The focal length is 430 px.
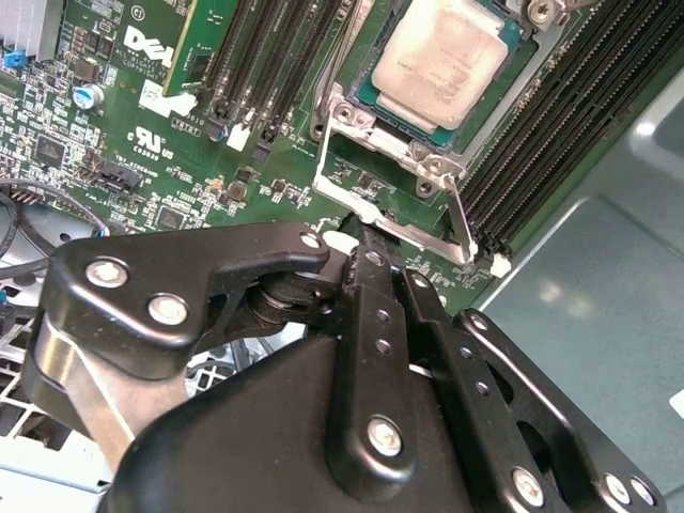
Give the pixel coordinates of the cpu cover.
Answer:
[403,231]

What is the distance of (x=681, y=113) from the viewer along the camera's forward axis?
6.75 inches

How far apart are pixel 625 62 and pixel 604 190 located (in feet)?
0.172

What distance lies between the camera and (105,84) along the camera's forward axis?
0.571ft

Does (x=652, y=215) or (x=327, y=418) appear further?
(x=652, y=215)

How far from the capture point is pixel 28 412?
0.188 meters

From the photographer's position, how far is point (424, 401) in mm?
83

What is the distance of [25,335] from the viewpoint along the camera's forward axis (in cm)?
21.4

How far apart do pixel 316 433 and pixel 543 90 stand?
17.3cm

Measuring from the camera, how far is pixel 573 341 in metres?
0.169

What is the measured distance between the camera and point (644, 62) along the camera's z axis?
0.172 m

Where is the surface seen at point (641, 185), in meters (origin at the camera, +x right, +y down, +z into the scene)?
(0.122, -0.028, 0.170)

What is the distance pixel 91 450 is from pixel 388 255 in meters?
0.162

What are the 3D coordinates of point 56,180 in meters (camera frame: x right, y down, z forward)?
(-0.132, -0.035, 0.196)

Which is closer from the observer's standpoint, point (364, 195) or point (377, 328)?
point (377, 328)

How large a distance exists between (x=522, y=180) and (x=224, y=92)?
137 millimetres

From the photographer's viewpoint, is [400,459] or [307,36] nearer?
[400,459]

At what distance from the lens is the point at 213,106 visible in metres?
0.168
